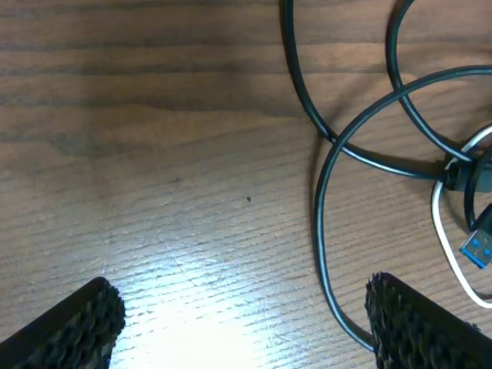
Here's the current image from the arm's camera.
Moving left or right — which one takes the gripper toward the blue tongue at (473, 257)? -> Right
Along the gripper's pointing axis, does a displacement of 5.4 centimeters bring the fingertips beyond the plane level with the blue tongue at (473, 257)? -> Nope
